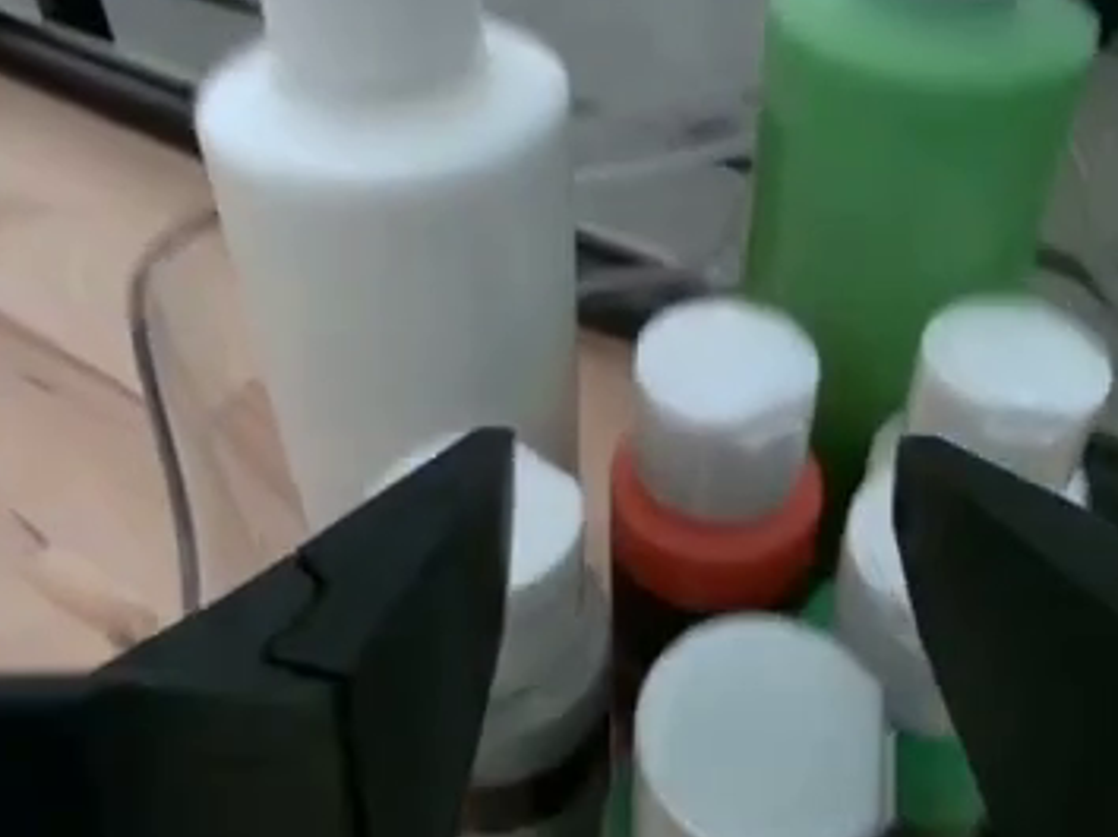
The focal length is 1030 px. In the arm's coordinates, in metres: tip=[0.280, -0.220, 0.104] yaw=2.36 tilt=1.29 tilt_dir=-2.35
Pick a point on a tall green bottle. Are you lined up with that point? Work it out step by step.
Tall green bottle: at (914, 137)
Spot straight below the gripper: (707, 594)
Gap right in the image ≈ 0.032 m
Gap up in the image ≈ 0.054 m
Image right, in the arm's axes = (cos(yaw), sin(yaw)) = (cos(2.36), sin(2.36)) = (-0.710, 0.704)
Image up, in the arm's axes = (-sin(yaw), cos(yaw)) = (-0.704, -0.710)
Move = gap right × image right + gap up × image up = 0.032 × (-0.710, 0.704) + 0.054 × (-0.704, -0.710) = (-0.061, -0.016) m
Target = tip + move = (0.280, -0.220) + (-0.061, -0.016) = (0.219, -0.236) m
Distance to move = √((-0.061)² + (-0.016)²) = 0.063 m
Lined up (within 0.02 m)? 0.063 ≥ 0.02, so no
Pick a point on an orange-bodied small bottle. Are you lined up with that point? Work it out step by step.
Orange-bodied small bottle: at (715, 484)
Spot straight below the gripper: (707, 594)
Gap right in the image ≈ 0.004 m
Gap up in the image ≈ 0.026 m
Image right, in the arm's axes = (cos(yaw), sin(yaw)) = (cos(2.36), sin(2.36)) = (-0.710, 0.704)
Image up, in the arm's axes = (-sin(yaw), cos(yaw)) = (-0.704, -0.710)
Move = gap right × image right + gap up × image up = 0.004 × (-0.710, 0.704) + 0.026 × (-0.704, -0.710) = (-0.021, -0.016) m
Target = tip + move = (0.280, -0.220) + (-0.021, -0.016) = (0.259, -0.236) m
Distance to move = √((-0.021)² + (-0.016)²) = 0.026 m
Lined up (within 0.02 m)? 0.026 ≥ 0.02, so no
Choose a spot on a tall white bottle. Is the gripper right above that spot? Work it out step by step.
Tall white bottle: at (386, 200)
Spot straight below the gripper: (707, 594)
Gap right in the image ≈ -0.037 m
Gap up in the image ≈ 0.027 m
Image right, in the arm's axes = (cos(yaw), sin(yaw)) = (cos(2.36), sin(2.36)) = (-0.710, 0.704)
Image up, in the arm's axes = (-sin(yaw), cos(yaw)) = (-0.704, -0.710)
Move = gap right × image right + gap up × image up = -0.037 × (-0.710, 0.704) + 0.027 × (-0.704, -0.710) = (0.007, -0.045) m
Target = tip + move = (0.280, -0.220) + (0.007, -0.045) = (0.287, -0.265) m
Distance to move = √(0.007² + (-0.045)²) = 0.046 m
Lined up (within 0.02 m)? 0.046 ≥ 0.02, so no
